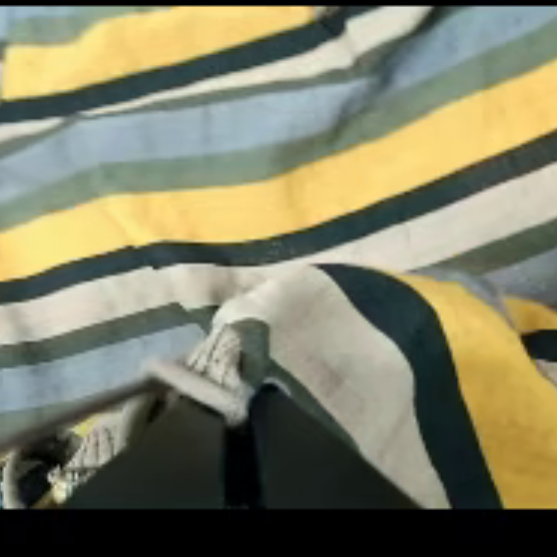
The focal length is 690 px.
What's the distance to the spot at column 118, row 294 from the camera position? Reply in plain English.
It's 14.1 inches away.

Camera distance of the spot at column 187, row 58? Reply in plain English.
It's about 14.5 inches away.

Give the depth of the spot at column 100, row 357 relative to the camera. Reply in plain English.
Its depth is about 14.1 inches.

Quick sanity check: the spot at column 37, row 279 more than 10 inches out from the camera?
Yes.

